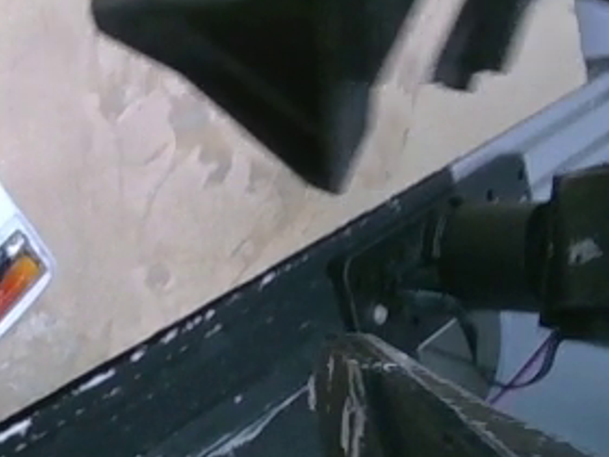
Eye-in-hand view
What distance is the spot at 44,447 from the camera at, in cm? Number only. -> 36.6
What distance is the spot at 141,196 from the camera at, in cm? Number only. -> 40.9
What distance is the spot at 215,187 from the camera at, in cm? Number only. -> 44.5
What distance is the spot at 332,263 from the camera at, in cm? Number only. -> 50.8
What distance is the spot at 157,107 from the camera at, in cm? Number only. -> 41.6
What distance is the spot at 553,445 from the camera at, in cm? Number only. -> 10.7
